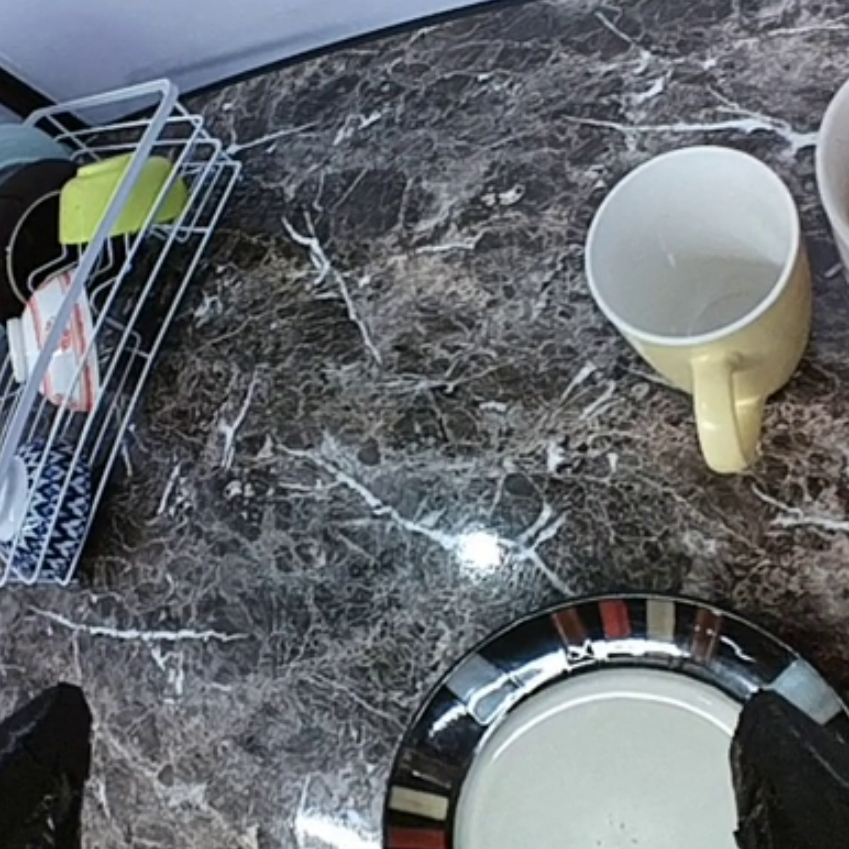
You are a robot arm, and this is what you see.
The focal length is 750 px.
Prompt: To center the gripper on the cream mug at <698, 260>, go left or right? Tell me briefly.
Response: Right.

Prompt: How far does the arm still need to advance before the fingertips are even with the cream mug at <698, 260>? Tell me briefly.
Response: 22.0 cm in the pointing direction.

